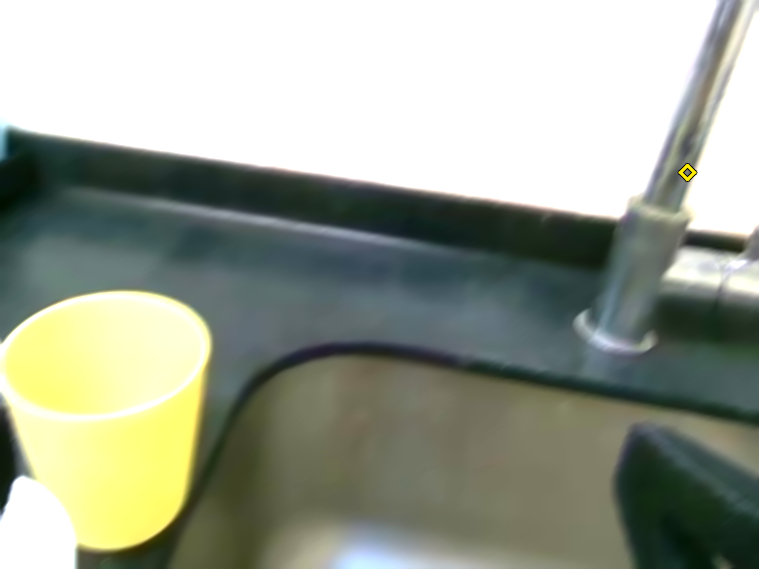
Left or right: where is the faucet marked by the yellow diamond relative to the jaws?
right

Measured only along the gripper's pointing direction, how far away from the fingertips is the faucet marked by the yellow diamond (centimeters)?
26 cm

